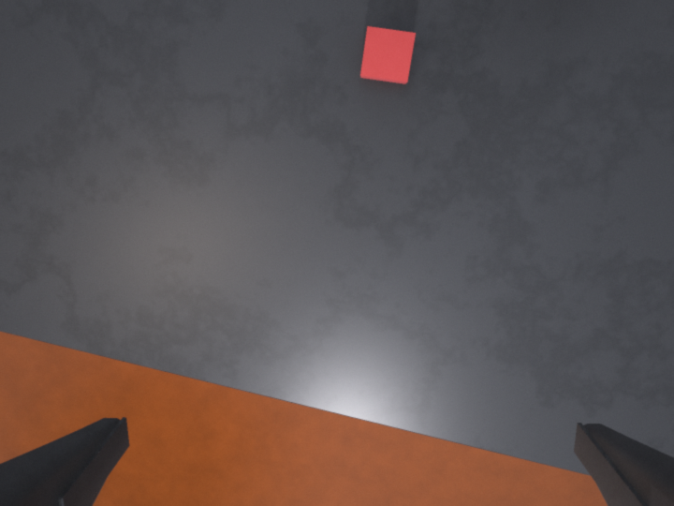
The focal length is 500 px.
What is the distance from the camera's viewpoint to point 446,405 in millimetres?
436

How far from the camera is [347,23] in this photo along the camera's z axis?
0.362 meters

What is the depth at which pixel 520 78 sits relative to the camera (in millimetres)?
364

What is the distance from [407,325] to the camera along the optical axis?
419 millimetres

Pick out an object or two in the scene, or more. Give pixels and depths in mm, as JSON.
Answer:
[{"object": "block", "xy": [388, 54], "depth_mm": 348}]

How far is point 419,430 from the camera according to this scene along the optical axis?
0.444 m

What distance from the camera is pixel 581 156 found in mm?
375

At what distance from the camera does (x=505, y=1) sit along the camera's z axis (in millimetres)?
352

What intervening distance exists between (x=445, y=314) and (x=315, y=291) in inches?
4.35

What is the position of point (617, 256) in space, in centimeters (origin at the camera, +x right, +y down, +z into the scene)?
(22.2, 0.3, 39.2)

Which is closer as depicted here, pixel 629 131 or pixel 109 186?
pixel 629 131

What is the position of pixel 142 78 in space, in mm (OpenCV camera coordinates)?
(-150, -135, 382)

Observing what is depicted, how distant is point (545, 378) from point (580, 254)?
111 mm

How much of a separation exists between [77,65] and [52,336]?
0.771 ft

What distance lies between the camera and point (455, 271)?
0.404 m

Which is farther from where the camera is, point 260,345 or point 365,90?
point 260,345

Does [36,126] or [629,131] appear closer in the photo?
[629,131]

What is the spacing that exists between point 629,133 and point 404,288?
204 millimetres
